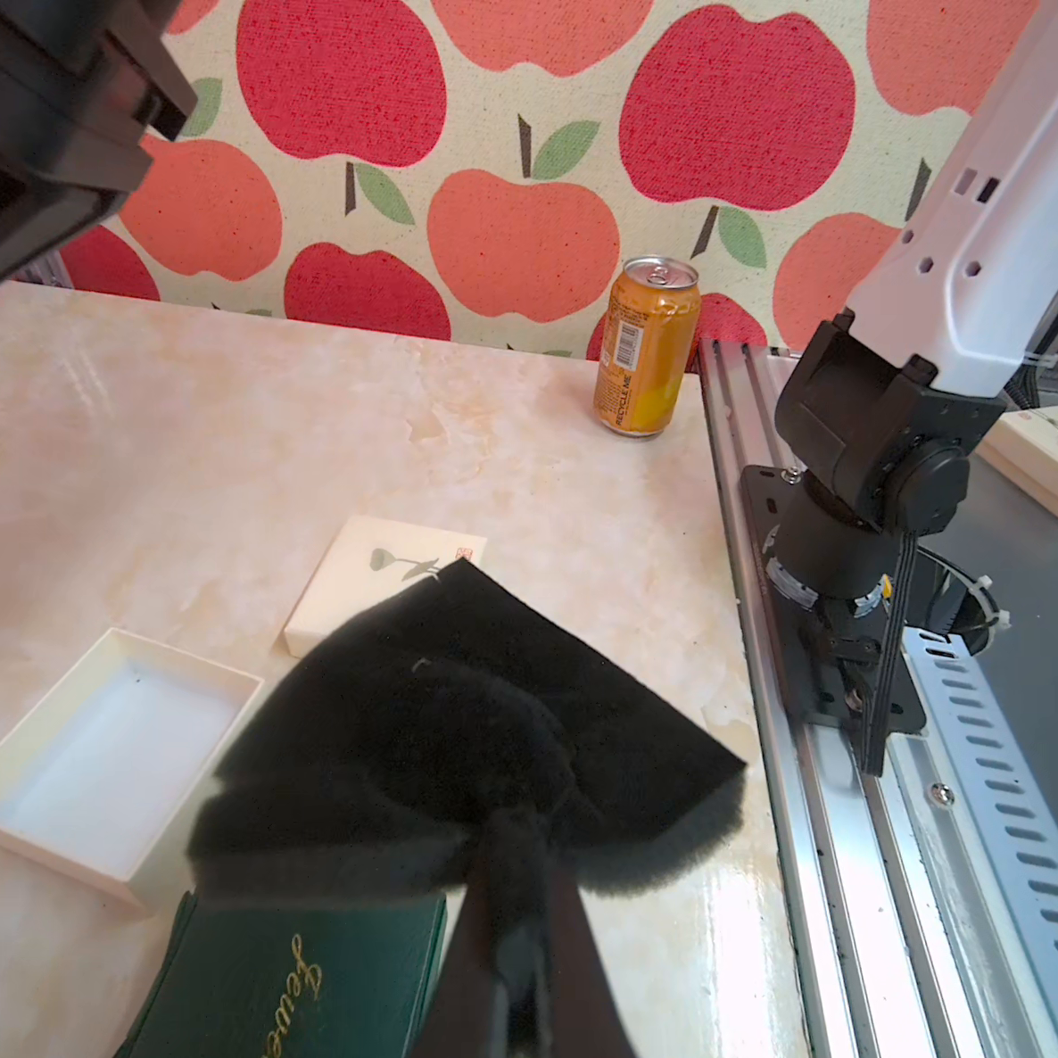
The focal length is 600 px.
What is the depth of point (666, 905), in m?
0.248
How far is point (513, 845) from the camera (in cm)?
8.5
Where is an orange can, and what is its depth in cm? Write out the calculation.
Pixel: (654, 295)
Endpoints: (601, 337), (688, 355)
Apparent size = √((688 - 601)² + (355 - 337)²) = 89 px
True size ≈ 6.5 cm
Depth = focal length × true size / apparent size = 600 × 6.5 / 89 = 43.8 cm
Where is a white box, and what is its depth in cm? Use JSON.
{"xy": [89, 789], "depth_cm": 26.6}
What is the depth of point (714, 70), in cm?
47.9
